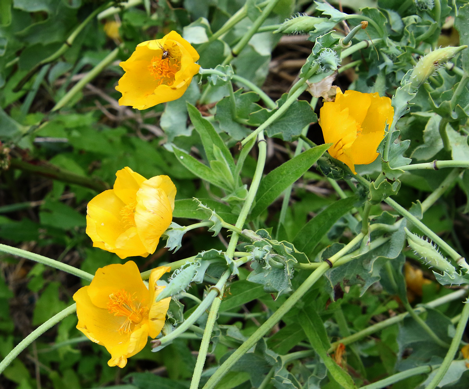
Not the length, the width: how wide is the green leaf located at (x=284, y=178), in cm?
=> 1.5cm
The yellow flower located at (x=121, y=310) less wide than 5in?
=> yes
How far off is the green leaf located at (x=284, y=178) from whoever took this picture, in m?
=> 0.446m
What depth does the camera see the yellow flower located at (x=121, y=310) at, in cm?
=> 42.7cm
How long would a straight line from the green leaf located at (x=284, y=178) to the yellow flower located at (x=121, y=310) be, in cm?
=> 14.5cm
